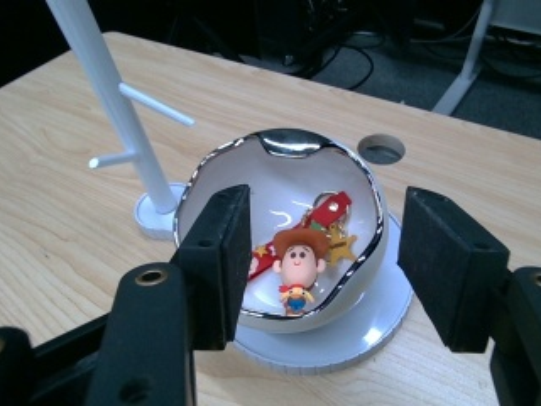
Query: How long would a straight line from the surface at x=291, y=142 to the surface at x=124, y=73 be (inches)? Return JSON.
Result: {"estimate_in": 16.7}
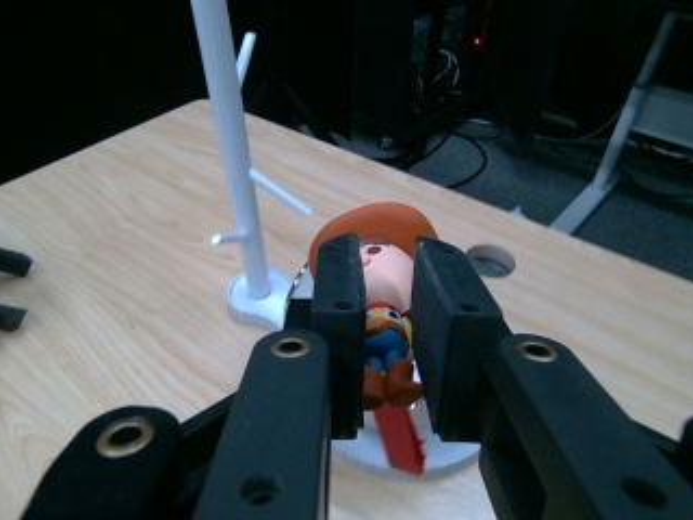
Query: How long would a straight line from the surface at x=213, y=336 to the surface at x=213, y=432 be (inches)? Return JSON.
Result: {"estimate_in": 13.7}
